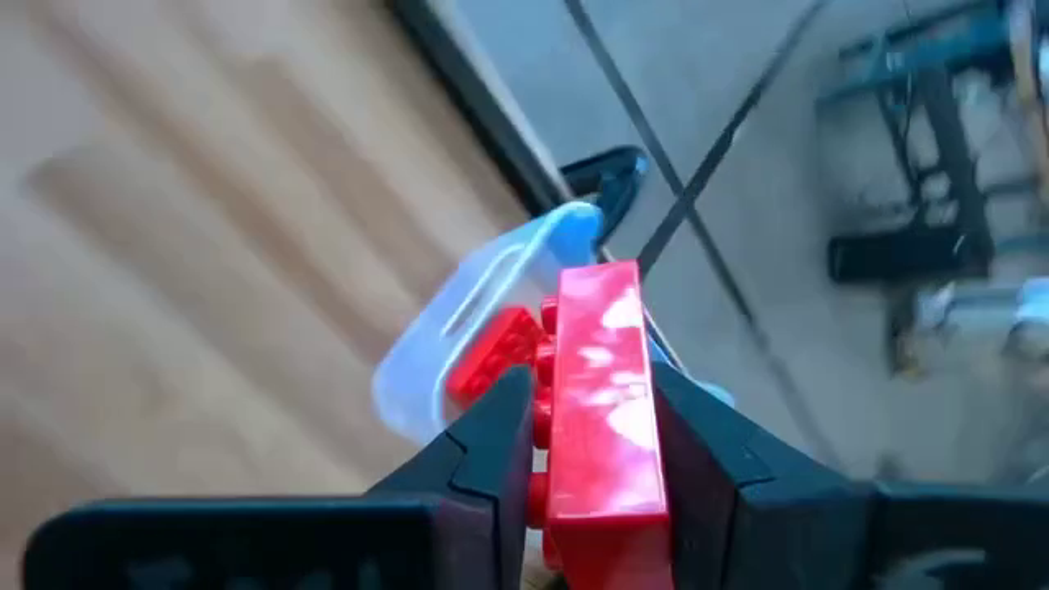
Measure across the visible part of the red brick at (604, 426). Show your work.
Real span ≈ 1.7 cm
Endpoints: (551, 428), (656, 425)
Span in the image = √((656 − 551)² + (428 − 425)²) = 105 px
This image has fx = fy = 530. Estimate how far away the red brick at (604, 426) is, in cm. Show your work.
Depth = focal length × real span ÷ span in the image = 530 × 1.7 ÷ 105 = 8.6 cm
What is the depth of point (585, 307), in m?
0.109
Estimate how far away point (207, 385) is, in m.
0.227
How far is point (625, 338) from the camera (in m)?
0.101
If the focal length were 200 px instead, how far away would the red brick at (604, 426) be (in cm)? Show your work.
Depth = focal length × real span ÷ span in the image = 200 × 1.7 ÷ 105 = 3.2 cm
